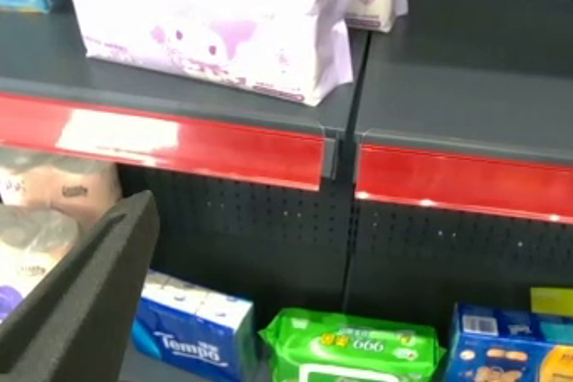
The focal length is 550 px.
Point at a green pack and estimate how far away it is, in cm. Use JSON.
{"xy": [352, 359], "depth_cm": 60.6}
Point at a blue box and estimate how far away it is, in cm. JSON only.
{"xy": [523, 355], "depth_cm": 60.3}
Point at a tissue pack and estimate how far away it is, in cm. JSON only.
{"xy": [194, 322], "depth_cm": 57.9}
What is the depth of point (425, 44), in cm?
50.1
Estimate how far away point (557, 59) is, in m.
0.495
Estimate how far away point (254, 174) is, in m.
0.388
